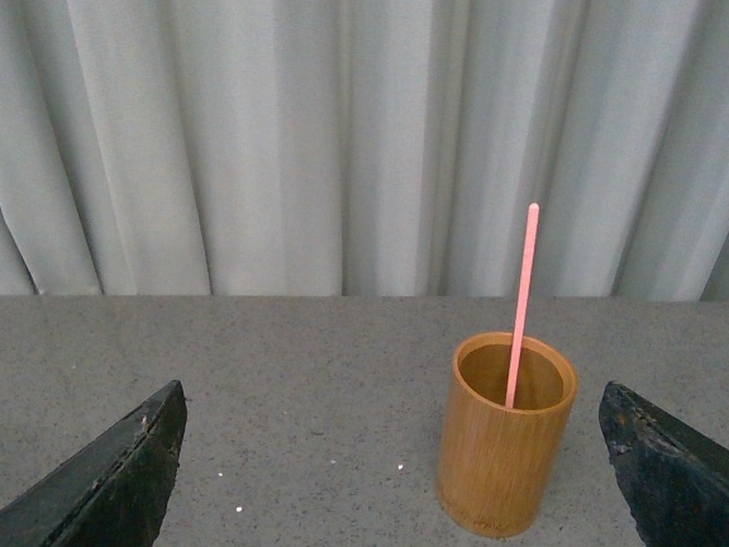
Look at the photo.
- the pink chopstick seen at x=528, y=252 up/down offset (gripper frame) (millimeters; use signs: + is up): -93
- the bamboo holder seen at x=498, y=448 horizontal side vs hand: right
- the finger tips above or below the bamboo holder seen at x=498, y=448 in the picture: above
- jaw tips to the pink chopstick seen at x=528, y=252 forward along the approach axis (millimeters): 246
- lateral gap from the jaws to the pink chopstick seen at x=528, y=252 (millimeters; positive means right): +125
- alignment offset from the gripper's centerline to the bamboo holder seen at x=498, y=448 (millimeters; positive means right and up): +92, -186
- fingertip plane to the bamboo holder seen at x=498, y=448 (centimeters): 15.0
